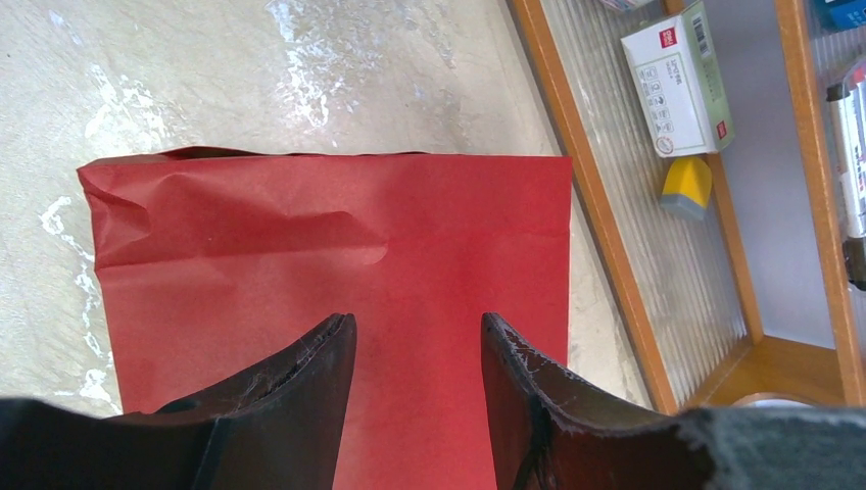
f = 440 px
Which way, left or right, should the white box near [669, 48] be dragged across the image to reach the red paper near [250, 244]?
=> Left.
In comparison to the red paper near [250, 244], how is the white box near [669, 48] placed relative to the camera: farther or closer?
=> Farther.
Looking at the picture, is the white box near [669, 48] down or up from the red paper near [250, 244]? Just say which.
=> Up.
